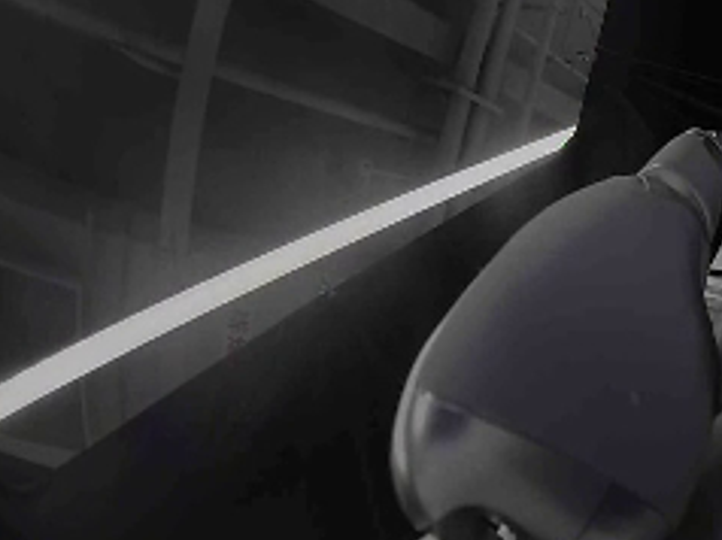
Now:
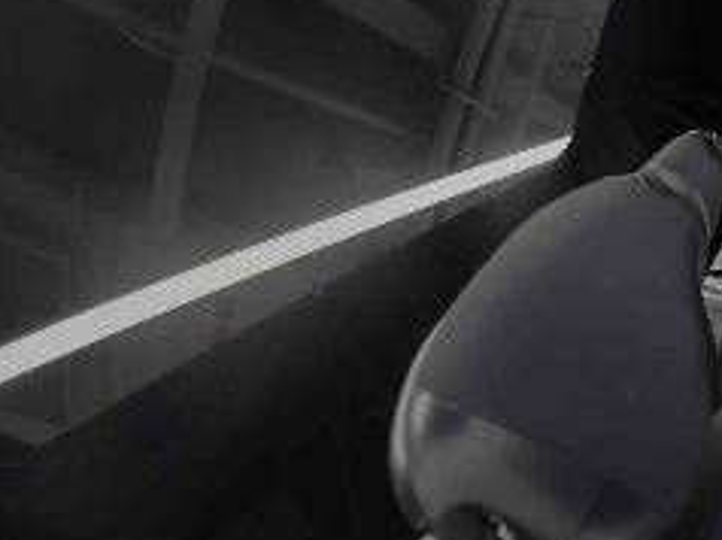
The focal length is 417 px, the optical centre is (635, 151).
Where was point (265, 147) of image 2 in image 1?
[271, 156]
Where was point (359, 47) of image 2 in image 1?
[361, 50]
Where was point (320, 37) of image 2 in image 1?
[321, 43]
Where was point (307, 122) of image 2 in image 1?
[313, 129]
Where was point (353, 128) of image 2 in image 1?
[359, 132]
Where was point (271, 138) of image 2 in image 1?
[277, 146]
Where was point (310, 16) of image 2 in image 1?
[312, 23]
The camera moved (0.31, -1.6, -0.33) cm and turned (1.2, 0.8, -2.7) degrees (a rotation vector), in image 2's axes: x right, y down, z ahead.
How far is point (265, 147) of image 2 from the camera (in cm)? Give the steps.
In image 1: (271, 156)
Lens distortion: too large to triangulate
Estimated depth ≈ 156.4 cm
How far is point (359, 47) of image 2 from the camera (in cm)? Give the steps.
In image 1: (361, 50)
Lens distortion: too large to triangulate
Estimated depth ≈ 187.8 cm
